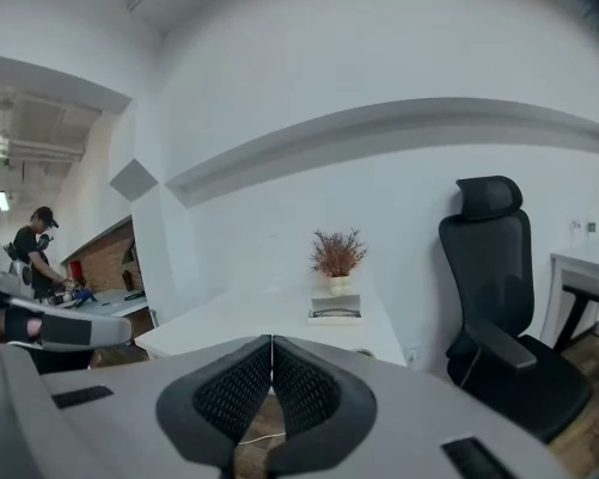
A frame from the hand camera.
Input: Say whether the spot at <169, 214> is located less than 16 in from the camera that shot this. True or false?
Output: false
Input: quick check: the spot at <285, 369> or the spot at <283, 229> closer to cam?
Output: Of the spot at <285, 369> and the spot at <283, 229>, the one in front from the camera's view is the spot at <285, 369>.
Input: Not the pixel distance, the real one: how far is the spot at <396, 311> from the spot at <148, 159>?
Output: The spot at <396, 311> and the spot at <148, 159> sit about 57.5 in from each other.
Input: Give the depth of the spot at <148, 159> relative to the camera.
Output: From where the picture was taken, the spot at <148, 159> is about 29.0 in away.
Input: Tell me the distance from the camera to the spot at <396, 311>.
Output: Seen from the camera, the spot at <396, 311> lies at a depth of 29.3 in.
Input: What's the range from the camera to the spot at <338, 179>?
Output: The camera sees the spot at <338, 179> at a depth of 29.9 in.
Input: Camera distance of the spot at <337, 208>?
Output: In this image, the depth of the spot at <337, 208> is roughly 30.4 in.
